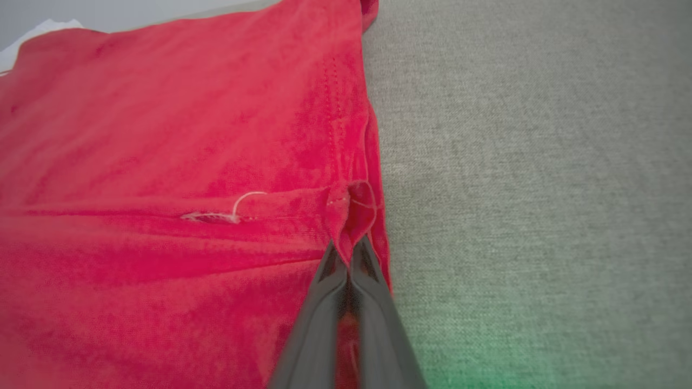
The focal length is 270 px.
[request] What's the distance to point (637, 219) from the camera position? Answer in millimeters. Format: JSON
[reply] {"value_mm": 94}
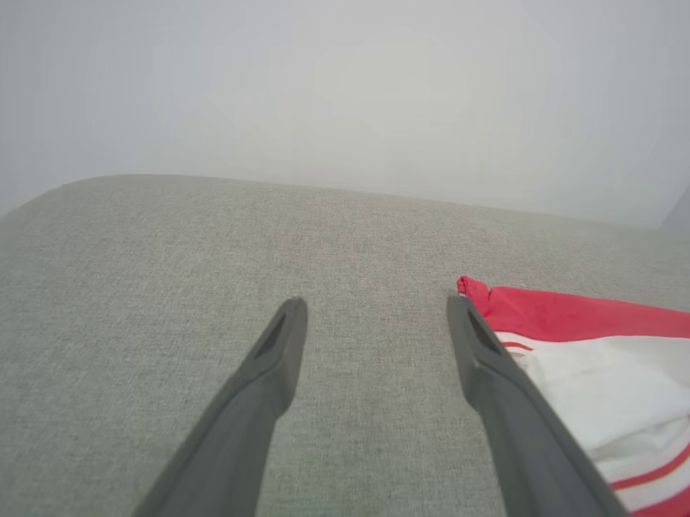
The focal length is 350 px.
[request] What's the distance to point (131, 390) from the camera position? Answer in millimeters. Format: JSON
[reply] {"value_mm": 195}
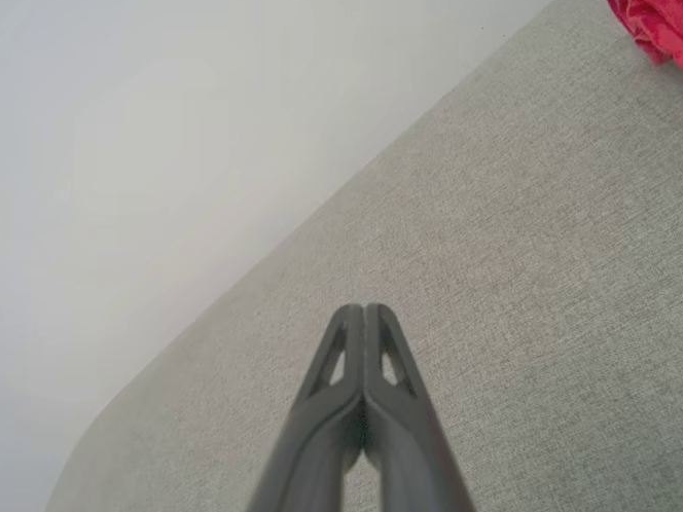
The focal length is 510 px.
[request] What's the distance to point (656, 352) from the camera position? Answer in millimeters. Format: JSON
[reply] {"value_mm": 165}
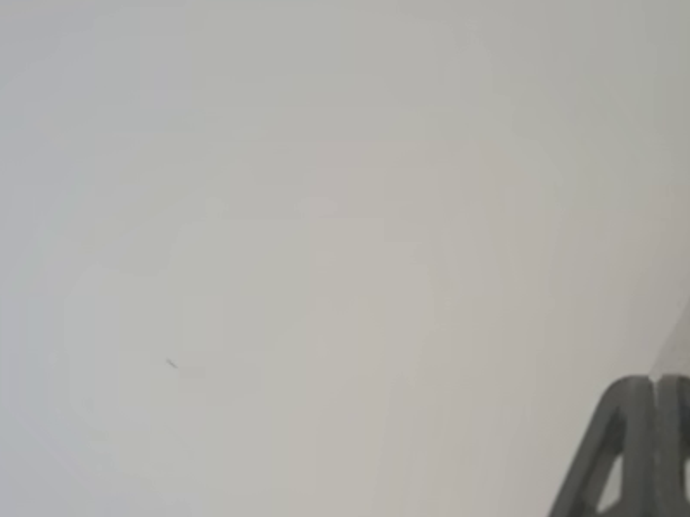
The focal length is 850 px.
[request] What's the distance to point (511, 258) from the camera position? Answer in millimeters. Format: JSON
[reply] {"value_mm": 617}
